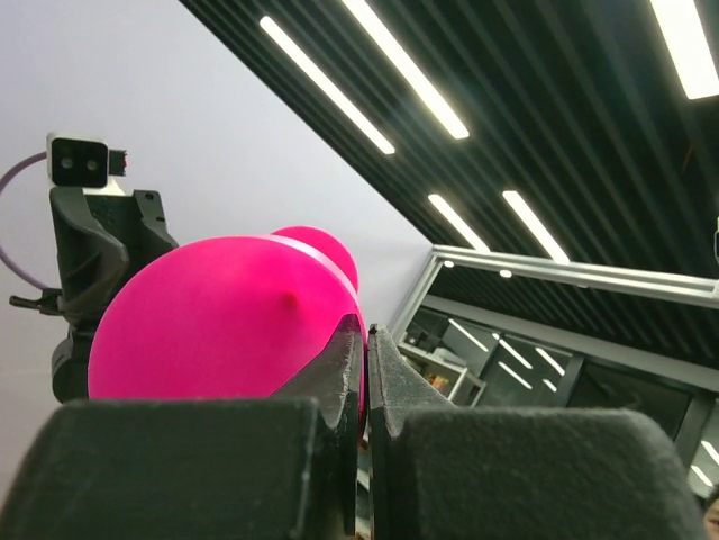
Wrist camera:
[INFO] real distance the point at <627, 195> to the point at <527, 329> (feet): 8
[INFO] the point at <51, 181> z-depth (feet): 1
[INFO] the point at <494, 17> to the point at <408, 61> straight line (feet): 2
